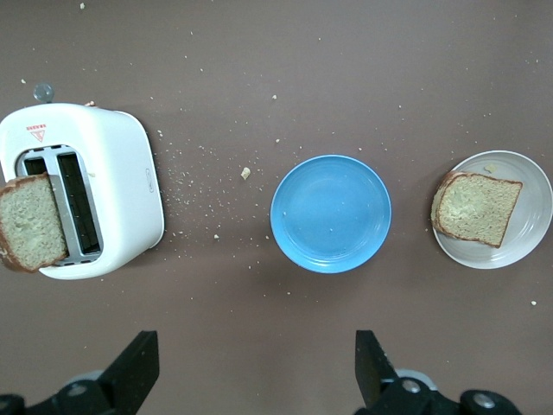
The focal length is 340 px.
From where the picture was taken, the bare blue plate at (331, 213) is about 56.5cm away.
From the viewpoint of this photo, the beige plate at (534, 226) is 55.3cm away.
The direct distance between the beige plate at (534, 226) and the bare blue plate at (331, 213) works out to 33.9cm.
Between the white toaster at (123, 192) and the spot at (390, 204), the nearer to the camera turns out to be the white toaster at (123, 192).
